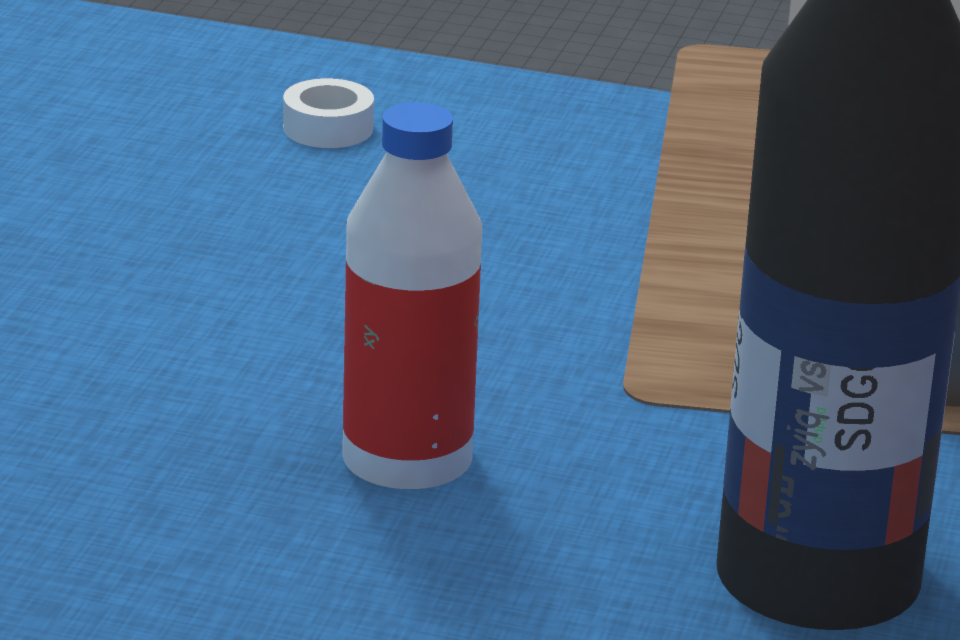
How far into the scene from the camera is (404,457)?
131.7 cm

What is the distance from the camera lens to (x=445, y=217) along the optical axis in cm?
127.2

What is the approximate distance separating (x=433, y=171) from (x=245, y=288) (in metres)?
0.240

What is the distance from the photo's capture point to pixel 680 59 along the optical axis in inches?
68.67

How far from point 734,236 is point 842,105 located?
418 mm

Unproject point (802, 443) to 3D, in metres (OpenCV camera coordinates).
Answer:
(0.130, 0.050, 1.203)

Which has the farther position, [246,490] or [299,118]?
[299,118]

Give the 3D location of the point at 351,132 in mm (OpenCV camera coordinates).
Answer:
(-70, -102, 1626)

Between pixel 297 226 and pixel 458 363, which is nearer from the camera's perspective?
pixel 458 363

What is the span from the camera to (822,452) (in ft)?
3.942

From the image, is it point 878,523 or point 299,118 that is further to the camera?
point 299,118

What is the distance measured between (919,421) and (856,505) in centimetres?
4.3

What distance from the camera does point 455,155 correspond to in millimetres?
1624

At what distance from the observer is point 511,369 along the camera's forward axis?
1422 millimetres

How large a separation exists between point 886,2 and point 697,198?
0.462 m

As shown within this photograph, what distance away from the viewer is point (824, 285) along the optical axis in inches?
45.94

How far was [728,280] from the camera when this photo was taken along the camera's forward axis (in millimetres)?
1506

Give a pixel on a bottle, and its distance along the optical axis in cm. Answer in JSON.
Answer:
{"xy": [411, 310], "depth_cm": 128.1}
